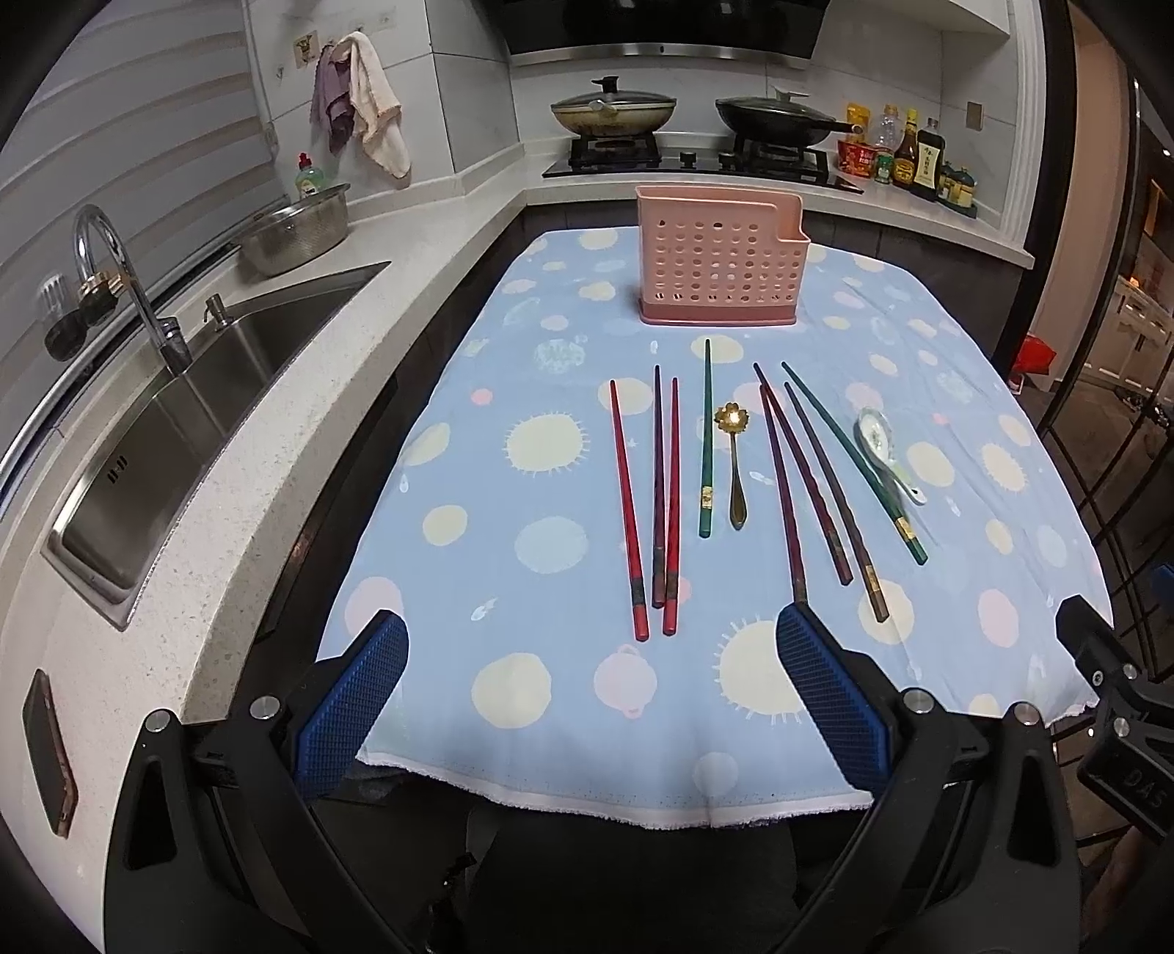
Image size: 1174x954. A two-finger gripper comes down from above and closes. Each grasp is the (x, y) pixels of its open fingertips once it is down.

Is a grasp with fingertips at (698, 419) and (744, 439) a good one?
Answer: No

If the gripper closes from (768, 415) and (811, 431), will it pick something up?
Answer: No

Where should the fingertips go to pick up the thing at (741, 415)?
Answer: [[726, 399], [734, 441]]

